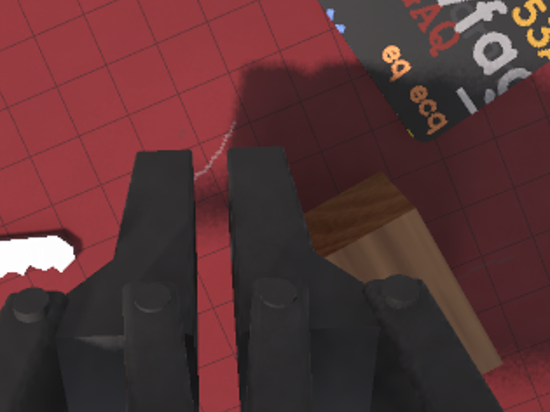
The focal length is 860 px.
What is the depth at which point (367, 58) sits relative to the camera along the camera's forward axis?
16.9 centimetres

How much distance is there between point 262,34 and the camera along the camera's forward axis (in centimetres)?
16.7

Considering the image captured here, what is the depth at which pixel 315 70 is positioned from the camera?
0.556ft

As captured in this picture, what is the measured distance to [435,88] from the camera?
17.1cm

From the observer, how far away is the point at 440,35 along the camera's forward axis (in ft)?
0.553

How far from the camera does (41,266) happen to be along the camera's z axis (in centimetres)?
17.2
